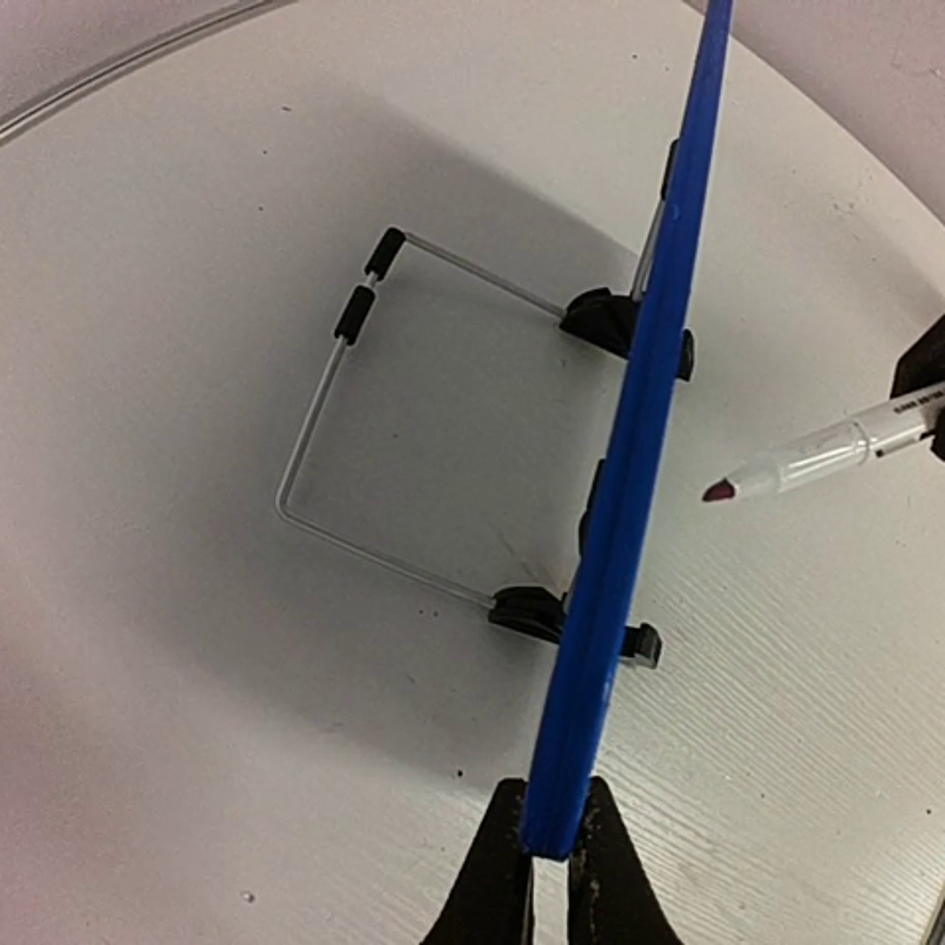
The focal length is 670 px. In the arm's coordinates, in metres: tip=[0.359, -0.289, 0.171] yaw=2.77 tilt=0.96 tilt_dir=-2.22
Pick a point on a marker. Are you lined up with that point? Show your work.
Marker: at (896, 424)
Going straight down, the gripper lands at: (402, 777)
Error right in the image ≈ 0.062 m
Error up in the image ≈ 0.065 m
Image right, in the arm's axes = (cos(yaw), sin(yaw)) = (cos(2.77), sin(2.77)) = (-0.932, 0.363)
Image up, in the arm's axes = (-sin(yaw), cos(yaw)) = (-0.363, -0.932)
Move = error right × image right + error up × image up = 0.062 × (-0.932, 0.363) + 0.065 × (-0.363, -0.932) = (-0.081, -0.038) m
Goal = tip + move = (0.359, -0.289) + (-0.081, -0.038) = (0.278, -0.327) m
Distance to move = √((-0.081)² + (-0.038)²) = 0.089 m
Lined up (within 0.02 m)? 0.089 ≥ 0.02, so no
